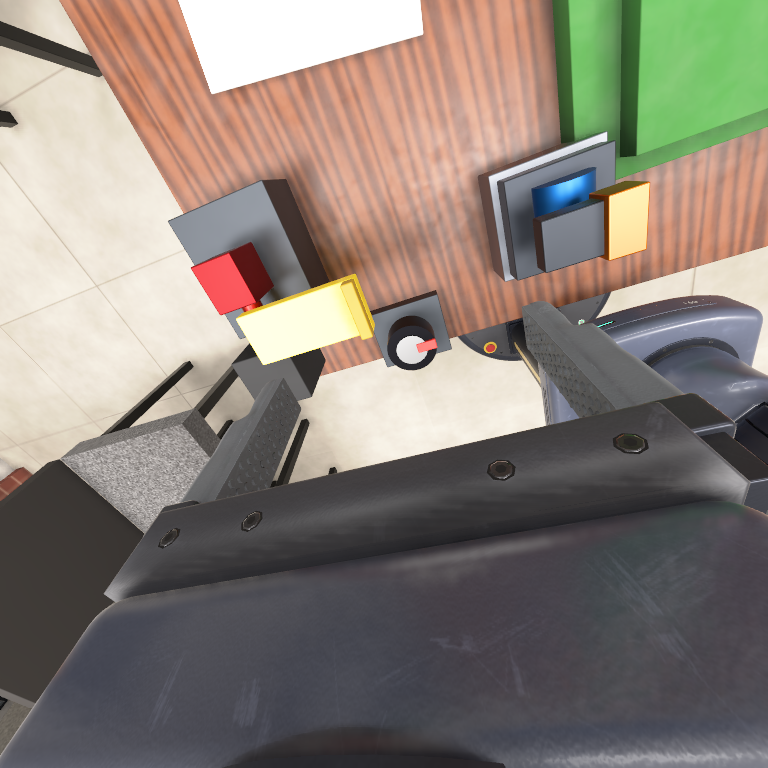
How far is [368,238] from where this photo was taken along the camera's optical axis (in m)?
0.61

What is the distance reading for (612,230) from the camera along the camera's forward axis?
1.204 feet

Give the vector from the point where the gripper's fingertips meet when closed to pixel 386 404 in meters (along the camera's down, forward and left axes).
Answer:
(0.117, 1.601, -0.006)

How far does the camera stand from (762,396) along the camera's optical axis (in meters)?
0.39

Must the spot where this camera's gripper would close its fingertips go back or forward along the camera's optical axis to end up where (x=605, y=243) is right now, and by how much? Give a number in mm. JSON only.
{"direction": "forward", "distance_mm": 225}

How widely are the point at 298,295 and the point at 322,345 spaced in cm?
6.8

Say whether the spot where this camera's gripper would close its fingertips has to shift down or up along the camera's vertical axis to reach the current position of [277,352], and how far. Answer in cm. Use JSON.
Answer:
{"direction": "up", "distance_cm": 3.1}

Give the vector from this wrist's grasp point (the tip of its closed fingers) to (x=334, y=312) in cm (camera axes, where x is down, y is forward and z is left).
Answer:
(-7.7, 25.5, 6.8)

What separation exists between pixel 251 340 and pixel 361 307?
0.16m

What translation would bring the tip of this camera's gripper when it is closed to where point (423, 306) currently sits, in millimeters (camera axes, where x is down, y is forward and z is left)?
(-137, 485, -68)

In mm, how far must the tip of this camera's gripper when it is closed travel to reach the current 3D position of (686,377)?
488

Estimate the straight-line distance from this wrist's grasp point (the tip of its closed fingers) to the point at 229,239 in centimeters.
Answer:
47.1

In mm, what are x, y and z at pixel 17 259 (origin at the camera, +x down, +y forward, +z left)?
(-529, 1432, 1556)

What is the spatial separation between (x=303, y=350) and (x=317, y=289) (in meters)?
0.08

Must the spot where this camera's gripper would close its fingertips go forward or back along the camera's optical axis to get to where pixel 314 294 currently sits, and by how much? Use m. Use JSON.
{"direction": "forward", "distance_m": 0.244}

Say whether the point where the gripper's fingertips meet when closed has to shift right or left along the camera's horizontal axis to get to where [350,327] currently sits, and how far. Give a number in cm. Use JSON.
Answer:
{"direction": "left", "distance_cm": 4.9}

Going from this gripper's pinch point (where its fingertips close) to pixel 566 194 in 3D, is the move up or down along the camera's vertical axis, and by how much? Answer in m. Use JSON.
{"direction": "up", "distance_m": 0.225}

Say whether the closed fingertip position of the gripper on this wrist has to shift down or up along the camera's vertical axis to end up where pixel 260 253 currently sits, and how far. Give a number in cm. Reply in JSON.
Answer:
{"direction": "up", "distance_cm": 18.9}

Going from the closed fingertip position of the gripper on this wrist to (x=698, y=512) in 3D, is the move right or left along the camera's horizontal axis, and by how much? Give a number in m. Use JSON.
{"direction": "right", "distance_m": 0.033}

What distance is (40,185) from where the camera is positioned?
1.28 metres
